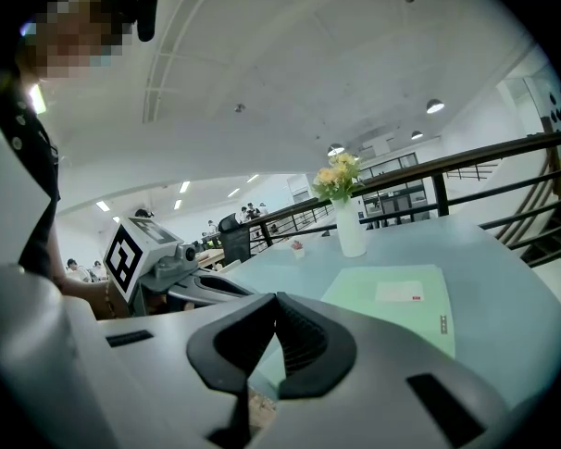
Q: I'm trying to tell which is farther from the camera, the spot at (321, 143) or the spot at (217, 109). Reply in plain English.
A: The spot at (321, 143) is the farther one.
Q: Depth to the spot at (376, 143), please. Give it in m. Reply in plain English.
A: Maybe 4.51 m.
Q: need distance the spot at (217, 109) to the spot at (401, 161)
Give it in m. Reply in plain English.
A: They're about 6.72 m apart.
Q: What's the camera depth reading for the spot at (338, 195) in m? Reply in plain English.
A: Its depth is about 0.45 m.
Q: How far are the spot at (230, 261) and the spot at (338, 195) from each other in m? Reply in plain English.
A: Looks like 1.39 m.
